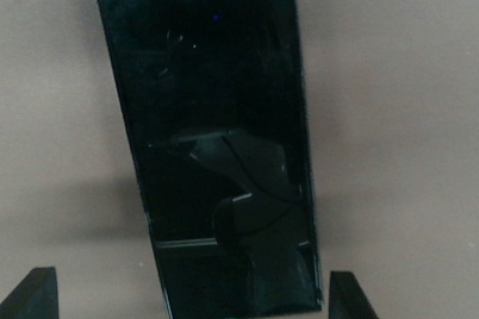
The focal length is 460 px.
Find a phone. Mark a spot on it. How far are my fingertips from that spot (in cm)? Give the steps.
Where the fingertips would meet: at (197, 281), depth ~ 16.4 cm
Phone: at (207, 131), depth ~ 17.9 cm
Forward = object depth - fingertip depth = 17.9 - 16.4 = 1.5 cm
Right of the fingertips ~ 0.3 cm
Down from the fingertips ~ -5.3 cm
Total distance = sqrt(forward**2 + right**2 + down**2) = sqrt(1.5**2 + 0.3**2 + (-5.3)**2) = 5.5 cm
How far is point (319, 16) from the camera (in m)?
0.178
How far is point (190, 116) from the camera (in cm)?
17.7
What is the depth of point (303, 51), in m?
0.182
